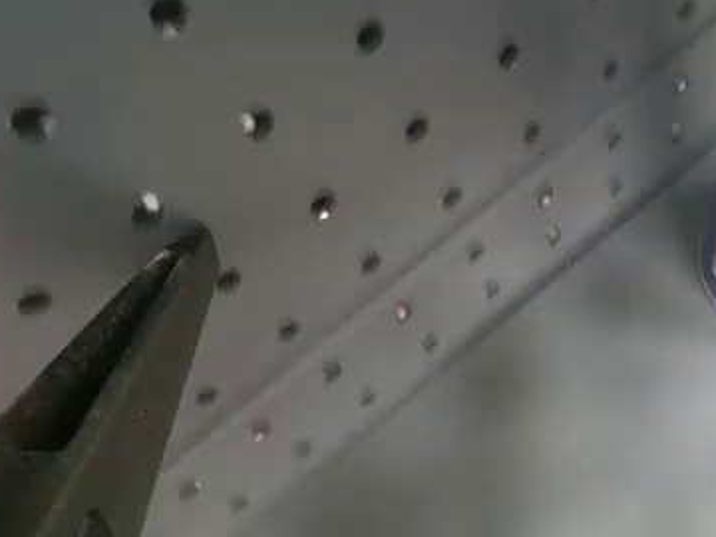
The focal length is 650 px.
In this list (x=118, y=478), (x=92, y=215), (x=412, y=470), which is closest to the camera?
(x=118, y=478)

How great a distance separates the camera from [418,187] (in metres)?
0.150

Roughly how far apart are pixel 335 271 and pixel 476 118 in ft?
0.156

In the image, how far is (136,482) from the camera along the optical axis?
9.6cm

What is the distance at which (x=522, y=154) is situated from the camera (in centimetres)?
16.1

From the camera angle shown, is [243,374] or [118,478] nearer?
[118,478]

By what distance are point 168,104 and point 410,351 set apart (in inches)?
4.29

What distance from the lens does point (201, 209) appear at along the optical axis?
125 mm

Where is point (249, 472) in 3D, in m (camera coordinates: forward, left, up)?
(0.190, 0.031, -0.059)

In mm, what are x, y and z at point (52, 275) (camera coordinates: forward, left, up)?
(119, 53, -1)

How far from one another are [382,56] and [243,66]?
27mm

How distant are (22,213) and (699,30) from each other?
16.1 centimetres

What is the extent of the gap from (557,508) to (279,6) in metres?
0.145

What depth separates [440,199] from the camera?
0.157 metres

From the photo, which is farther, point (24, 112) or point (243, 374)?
point (243, 374)

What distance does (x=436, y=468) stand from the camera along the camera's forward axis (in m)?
0.192

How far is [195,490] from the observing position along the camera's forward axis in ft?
0.598

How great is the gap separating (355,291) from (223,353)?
3.5 centimetres

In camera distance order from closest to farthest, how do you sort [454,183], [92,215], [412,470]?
[92,215], [454,183], [412,470]

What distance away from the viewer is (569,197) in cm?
18.5

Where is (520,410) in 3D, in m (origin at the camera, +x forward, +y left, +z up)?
(0.191, -0.049, -0.043)

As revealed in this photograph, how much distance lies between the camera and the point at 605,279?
20.1 centimetres

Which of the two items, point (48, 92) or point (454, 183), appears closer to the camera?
point (48, 92)
